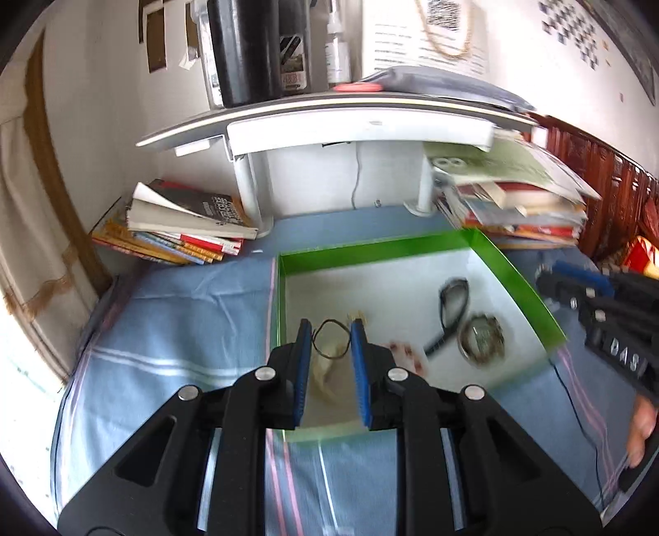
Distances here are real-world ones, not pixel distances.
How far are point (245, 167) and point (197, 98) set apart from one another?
0.18 m

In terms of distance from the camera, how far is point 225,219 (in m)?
0.39

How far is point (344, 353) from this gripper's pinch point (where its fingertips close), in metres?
0.13

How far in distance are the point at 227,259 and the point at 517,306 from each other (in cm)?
43.2

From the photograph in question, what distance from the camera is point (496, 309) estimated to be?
0.926ft

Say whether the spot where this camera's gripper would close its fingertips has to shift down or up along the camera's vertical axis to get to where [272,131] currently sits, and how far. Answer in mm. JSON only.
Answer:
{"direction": "up", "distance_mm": 137}

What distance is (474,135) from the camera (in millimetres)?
192

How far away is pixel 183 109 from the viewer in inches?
14.17

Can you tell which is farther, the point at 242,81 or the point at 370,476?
the point at 242,81

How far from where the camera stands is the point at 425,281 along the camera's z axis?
33.8 cm

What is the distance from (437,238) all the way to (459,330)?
12.1 cm

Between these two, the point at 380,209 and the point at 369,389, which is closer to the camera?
the point at 369,389

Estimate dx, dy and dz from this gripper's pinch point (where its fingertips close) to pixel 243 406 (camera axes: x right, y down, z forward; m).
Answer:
(-0.023, 0.005, -0.071)

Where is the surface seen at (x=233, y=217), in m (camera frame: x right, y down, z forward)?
(-0.167, -0.078, 0.417)

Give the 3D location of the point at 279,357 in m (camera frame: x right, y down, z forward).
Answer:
(-0.018, 0.035, 0.088)

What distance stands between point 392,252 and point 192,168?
420 millimetres

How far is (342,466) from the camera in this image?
0.17m

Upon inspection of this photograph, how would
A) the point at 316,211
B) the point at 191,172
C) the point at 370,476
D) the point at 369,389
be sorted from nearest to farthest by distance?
the point at 369,389 → the point at 370,476 → the point at 191,172 → the point at 316,211

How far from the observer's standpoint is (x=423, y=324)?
0.29 metres

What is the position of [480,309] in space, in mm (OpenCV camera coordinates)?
(200, 63, 288)

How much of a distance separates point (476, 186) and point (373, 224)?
8.31 inches

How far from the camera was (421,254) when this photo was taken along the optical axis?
0.32 m

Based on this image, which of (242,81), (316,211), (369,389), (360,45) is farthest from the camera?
(316,211)

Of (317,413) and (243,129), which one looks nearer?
(243,129)

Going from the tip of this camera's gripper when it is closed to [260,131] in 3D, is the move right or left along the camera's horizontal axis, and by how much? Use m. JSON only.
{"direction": "left", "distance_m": 0.054}

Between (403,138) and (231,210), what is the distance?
349 mm

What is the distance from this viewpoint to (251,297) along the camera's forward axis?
33.9 cm
